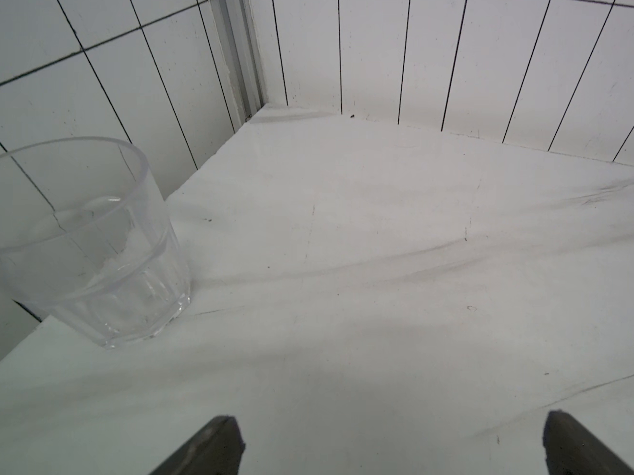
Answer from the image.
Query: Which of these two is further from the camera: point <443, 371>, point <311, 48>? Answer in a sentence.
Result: Point <311, 48> is further.
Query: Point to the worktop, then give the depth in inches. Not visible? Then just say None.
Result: <403, 253>, 9.6 inches
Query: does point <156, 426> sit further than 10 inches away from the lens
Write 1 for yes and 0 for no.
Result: 0
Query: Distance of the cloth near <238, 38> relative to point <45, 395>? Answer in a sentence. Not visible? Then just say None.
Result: None
